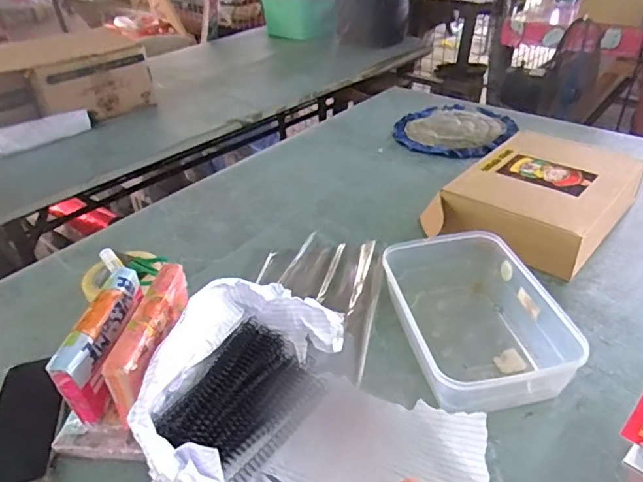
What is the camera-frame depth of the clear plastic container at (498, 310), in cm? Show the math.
Edge pixels: (447, 235), (526, 404)
Actual span across the view ≈ 22.0 cm
Span in the image = √((526 − 447)² + (404 − 235)²) = 187 px
Focal length ≈ 510 px
Distance = focal length × actual span ÷ span in the image = 510 × 22.0 ÷ 187 = 60.0 cm
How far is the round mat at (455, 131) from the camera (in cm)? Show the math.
Edge pixels: (395, 122), (513, 135)
Actual span across the view ≈ 26.7 cm
Span in the image = √((513 − 395)² + (135 − 122)²) = 119 px
Distance = focal length × actual span ÷ span in the image = 510 × 26.7 ÷ 119 = 114.4 cm
